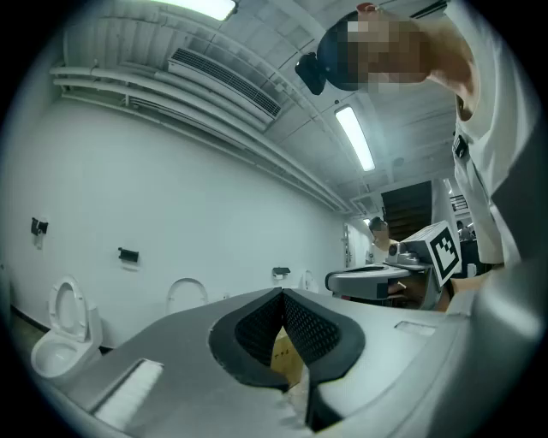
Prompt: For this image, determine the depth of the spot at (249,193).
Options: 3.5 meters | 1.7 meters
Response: 1.7 meters

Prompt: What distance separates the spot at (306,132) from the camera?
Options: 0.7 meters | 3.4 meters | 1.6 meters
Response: 1.6 meters

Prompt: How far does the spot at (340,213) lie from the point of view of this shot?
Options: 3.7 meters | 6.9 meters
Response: 3.7 meters

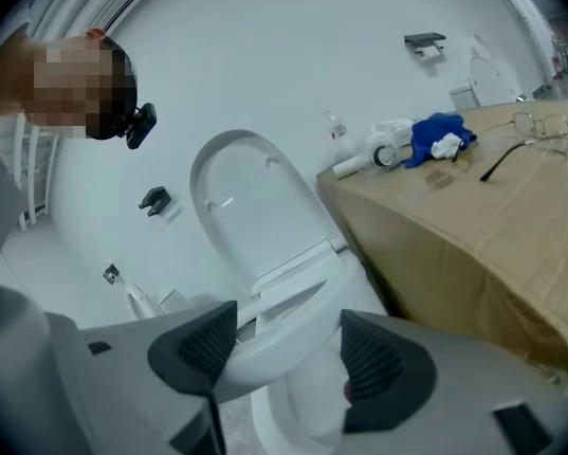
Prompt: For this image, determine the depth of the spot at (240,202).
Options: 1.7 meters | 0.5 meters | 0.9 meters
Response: 0.5 meters

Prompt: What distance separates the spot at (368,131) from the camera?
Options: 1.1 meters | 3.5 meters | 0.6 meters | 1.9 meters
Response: 0.6 meters

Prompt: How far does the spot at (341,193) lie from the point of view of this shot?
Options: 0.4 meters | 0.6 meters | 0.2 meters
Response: 0.4 meters

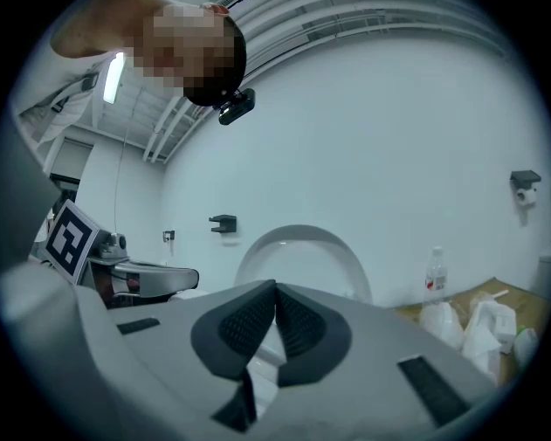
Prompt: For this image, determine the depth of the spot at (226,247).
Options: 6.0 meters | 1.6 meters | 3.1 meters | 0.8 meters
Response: 0.8 meters

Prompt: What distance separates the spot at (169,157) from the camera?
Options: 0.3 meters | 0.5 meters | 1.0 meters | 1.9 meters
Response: 1.9 meters

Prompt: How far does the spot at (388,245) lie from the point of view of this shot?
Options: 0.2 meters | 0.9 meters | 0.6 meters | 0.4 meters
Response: 0.4 meters

